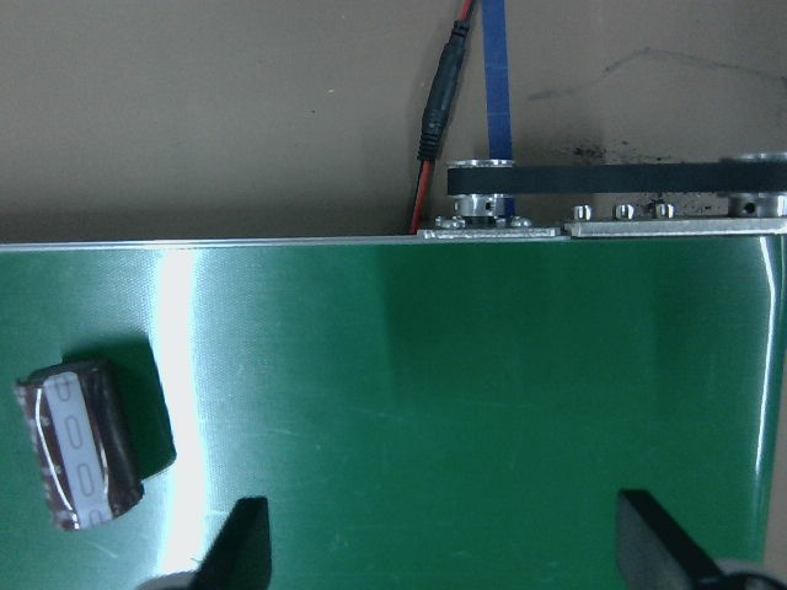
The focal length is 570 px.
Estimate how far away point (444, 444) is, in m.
0.205
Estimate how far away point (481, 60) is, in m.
0.248
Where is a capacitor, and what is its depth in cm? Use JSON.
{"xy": [76, 449], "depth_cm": 20.0}
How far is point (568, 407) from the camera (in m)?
0.202
